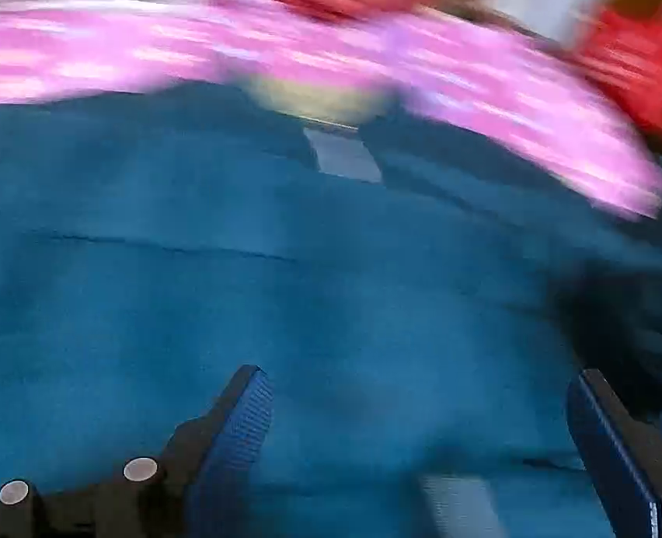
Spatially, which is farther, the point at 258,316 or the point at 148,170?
the point at 148,170

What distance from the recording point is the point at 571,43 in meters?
1.153

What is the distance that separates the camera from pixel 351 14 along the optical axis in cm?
76.8

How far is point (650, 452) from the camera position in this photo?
2.77 inches

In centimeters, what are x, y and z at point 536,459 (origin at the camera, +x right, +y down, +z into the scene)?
(9.3, 9.1, 19.8)

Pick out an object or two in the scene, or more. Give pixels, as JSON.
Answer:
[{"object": "jacket", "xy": [269, 310]}]

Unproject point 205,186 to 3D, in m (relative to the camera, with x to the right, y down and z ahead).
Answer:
(-0.072, -0.046, 0.262)

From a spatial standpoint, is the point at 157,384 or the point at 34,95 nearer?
the point at 157,384

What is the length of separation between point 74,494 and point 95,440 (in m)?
0.089

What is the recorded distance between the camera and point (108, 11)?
48.3cm

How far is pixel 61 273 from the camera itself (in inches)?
7.80

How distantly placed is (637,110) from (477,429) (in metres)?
1.107

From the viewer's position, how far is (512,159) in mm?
410

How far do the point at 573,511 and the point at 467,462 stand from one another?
58 mm

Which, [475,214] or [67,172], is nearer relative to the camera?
[67,172]

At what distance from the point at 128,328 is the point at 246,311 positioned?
0.053 metres

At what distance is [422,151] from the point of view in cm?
36.8

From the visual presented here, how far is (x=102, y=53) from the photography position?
40.4 centimetres
